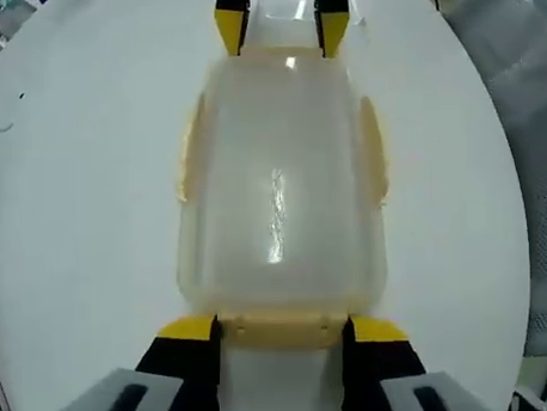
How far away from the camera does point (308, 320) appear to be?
104 millimetres

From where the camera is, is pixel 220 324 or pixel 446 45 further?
pixel 446 45

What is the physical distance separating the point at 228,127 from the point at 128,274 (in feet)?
0.360

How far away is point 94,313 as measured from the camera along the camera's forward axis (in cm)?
12.2

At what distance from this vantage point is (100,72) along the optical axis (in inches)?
7.37

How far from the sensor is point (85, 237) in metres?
0.137

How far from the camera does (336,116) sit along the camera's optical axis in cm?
15.3

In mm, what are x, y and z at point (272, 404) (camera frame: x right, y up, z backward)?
(-2, -109, -107)

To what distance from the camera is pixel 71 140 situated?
0.534 ft

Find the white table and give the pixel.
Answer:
(61, 143)

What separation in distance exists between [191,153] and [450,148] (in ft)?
0.595

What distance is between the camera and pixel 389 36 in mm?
190

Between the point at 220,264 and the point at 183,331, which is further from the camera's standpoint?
the point at 220,264

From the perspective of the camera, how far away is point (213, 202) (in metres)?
0.138

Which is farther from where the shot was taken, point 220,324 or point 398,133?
point 398,133

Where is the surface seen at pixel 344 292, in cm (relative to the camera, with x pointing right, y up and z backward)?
(3.6, -4.5, -12.1)

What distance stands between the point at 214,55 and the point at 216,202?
13.1 cm

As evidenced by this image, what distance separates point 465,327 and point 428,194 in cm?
9.4
